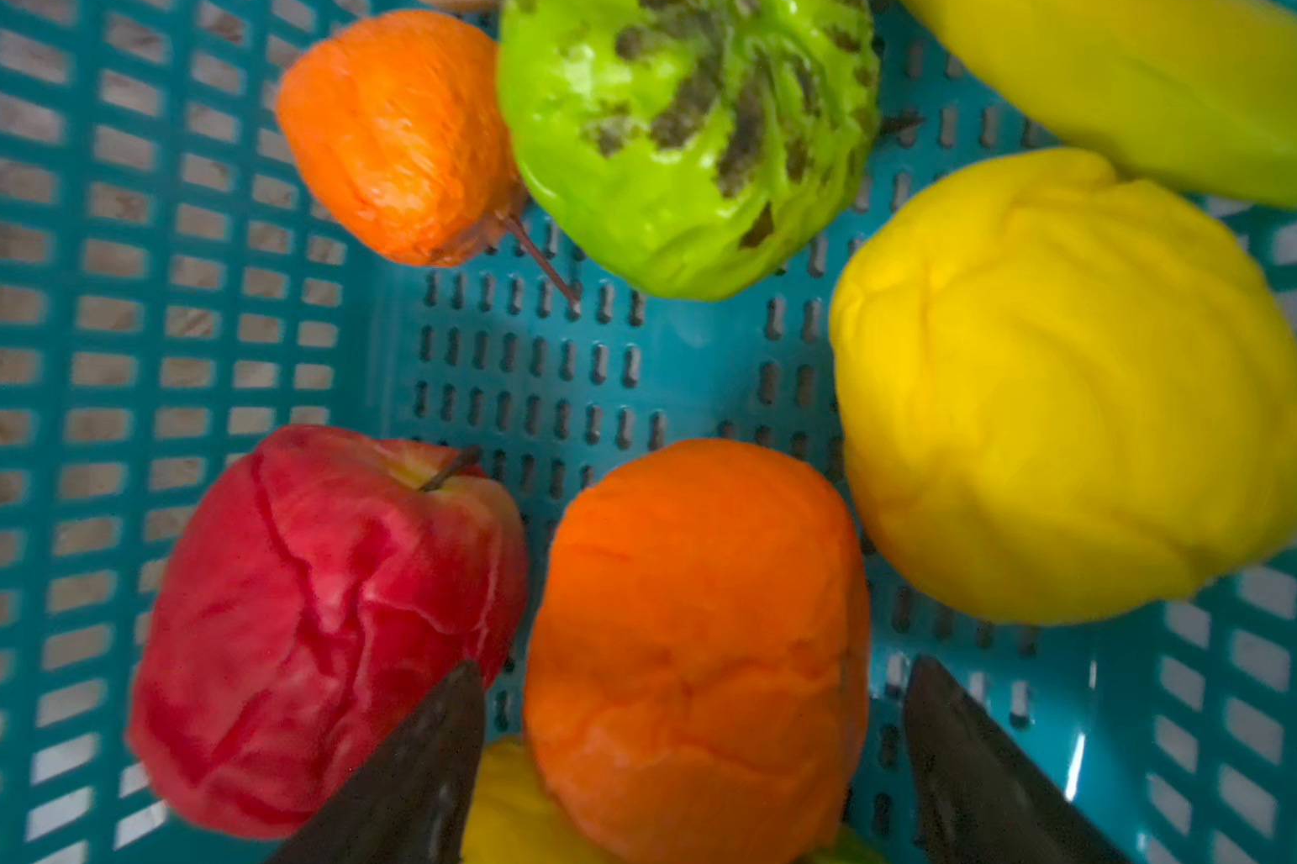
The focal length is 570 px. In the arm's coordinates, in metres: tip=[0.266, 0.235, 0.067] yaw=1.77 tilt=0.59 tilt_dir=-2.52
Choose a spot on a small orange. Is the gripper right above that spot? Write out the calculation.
Small orange: at (391, 123)
Spot straight below the gripper: (688, 689)
Gap right in the image: about -0.057 m
Gap up in the image: about 0.094 m
Image right, in the arm's axes = (cos(yaw), sin(yaw)) = (cos(1.77), sin(1.77)) = (-0.198, 0.980)
Image up, in the arm's axes = (-sin(yaw), cos(yaw)) = (-0.980, -0.198)
Move = gap right * image right + gap up * image up = -0.057 * (-0.198, 0.980) + 0.094 * (-0.980, -0.198) = (-0.081, -0.074) m
Goal = tip + move = (0.266, 0.235) + (-0.081, -0.074) = (0.185, 0.161) m
Distance to move = sqrt((-0.081)^2 + (-0.074)^2) = 0.110 m
Lined up (within 0.02 m)? 0.110 >= 0.02, so no
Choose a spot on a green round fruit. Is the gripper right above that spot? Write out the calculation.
Green round fruit: at (688, 60)
Spot straight below the gripper: (688, 689)
Gap right in the image: about 0.006 m
Gap up in the image: about 0.089 m
Image right, in the arm's axes = (cos(yaw), sin(yaw)) = (cos(1.77), sin(1.77)) = (-0.198, 0.980)
Image up, in the arm's axes = (-sin(yaw), cos(yaw)) = (-0.980, -0.198)
Move = gap right * image right + gap up * image up = 0.006 * (-0.198, 0.980) + 0.089 * (-0.980, -0.198) = (-0.088, -0.012) m
Goal = tip + move = (0.266, 0.235) + (-0.088, -0.012) = (0.178, 0.223) m
Distance to move = sqrt((-0.088)^2 + (-0.012)^2) = 0.089 m
Lined up (within 0.02 m)? 0.089 >= 0.02, so no
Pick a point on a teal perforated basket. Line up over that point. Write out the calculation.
Teal perforated basket: at (144, 309)
Spot straight below the gripper: (688, 689)
Gap right in the image: about -0.116 m
Gap up in the image: about 0.063 m
Image right, in the arm's axes = (cos(yaw), sin(yaw)) = (cos(1.77), sin(1.77)) = (-0.198, 0.980)
Image up, in the arm's axes = (-sin(yaw), cos(yaw)) = (-0.980, -0.198)
Move = gap right * image right + gap up * image up = -0.116 * (-0.198, 0.980) + 0.063 * (-0.980, -0.198) = (-0.039, -0.126) m
Goal = tip + move = (0.266, 0.235) + (-0.039, -0.126) = (0.227, 0.109) m
Distance to move = sqrt((-0.039)^2 + (-0.126)^2) = 0.132 m
Lined up before moving (within 0.02 m)? 0.132 >= 0.02, so no
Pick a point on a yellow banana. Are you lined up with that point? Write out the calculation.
Yellow banana: at (1175, 74)
Spot straight below the gripper: (688, 689)
Gap right in the image: about 0.074 m
Gap up in the image: about 0.091 m
Image right, in the arm's axes = (cos(yaw), sin(yaw)) = (cos(1.77), sin(1.77)) = (-0.198, 0.980)
Image up, in the arm's axes = (-sin(yaw), cos(yaw)) = (-0.980, -0.198)
Move = gap right * image right + gap up * image up = 0.074 * (-0.198, 0.980) + 0.091 * (-0.980, -0.198) = (-0.104, 0.055) m
Goal = tip + move = (0.266, 0.235) + (-0.104, 0.055) = (0.162, 0.290) m
Distance to move = sqrt((-0.104)^2 + 0.055^2) = 0.118 m
Lined up (within 0.02 m)? 0.118 >= 0.02, so no
